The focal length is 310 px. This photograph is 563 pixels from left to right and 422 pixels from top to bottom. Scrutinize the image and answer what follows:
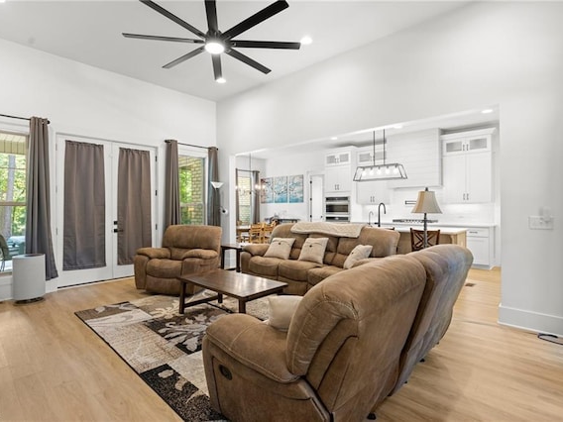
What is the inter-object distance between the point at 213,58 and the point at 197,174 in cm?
330

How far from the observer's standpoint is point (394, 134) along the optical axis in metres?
7.51

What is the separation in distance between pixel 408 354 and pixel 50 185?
206 inches

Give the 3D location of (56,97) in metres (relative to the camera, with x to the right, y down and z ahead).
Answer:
(-3.52, -1.77, 4.78)

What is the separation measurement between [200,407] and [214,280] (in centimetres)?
160

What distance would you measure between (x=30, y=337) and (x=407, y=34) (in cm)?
564

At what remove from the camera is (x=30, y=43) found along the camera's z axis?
4.40 meters

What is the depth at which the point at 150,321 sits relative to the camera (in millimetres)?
3464

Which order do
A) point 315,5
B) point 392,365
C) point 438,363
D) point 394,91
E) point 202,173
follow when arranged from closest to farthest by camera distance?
1. point 392,365
2. point 438,363
3. point 315,5
4. point 394,91
5. point 202,173

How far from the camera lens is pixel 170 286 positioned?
14.4 ft

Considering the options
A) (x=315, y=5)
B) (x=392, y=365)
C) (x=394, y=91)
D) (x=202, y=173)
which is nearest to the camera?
(x=392, y=365)

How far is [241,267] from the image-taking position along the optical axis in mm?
5074

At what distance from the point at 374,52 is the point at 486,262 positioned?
4698 mm

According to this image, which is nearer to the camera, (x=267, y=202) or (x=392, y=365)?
(x=392, y=365)

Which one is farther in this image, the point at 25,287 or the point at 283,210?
the point at 283,210

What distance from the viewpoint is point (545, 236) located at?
3.25 m

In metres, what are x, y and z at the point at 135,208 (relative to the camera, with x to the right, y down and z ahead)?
(-2.70, -0.05, 5.68)

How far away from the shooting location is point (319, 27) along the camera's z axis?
13.6ft

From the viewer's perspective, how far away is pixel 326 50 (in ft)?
15.6

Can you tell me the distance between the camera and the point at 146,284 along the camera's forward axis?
4.50 m

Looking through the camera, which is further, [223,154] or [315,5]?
[223,154]

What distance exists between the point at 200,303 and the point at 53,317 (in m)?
1.70

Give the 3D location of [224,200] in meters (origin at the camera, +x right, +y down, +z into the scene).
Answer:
(-1.26, -0.23, 6.86)
